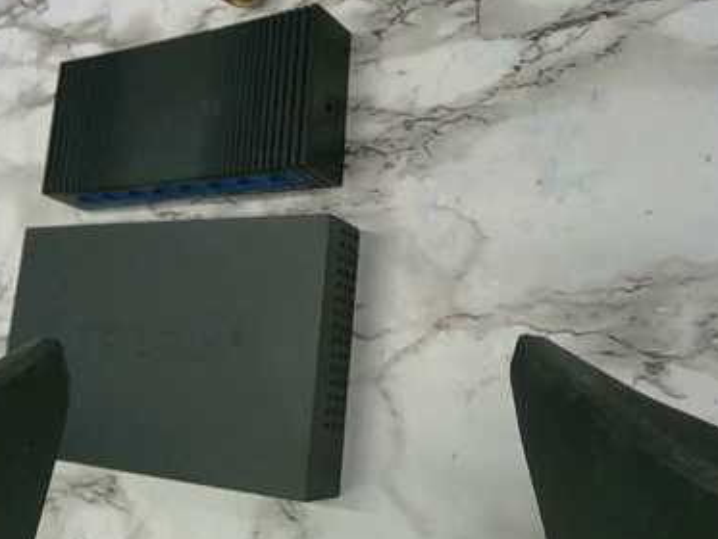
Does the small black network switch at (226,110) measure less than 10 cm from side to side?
yes
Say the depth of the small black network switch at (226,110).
30.0 cm
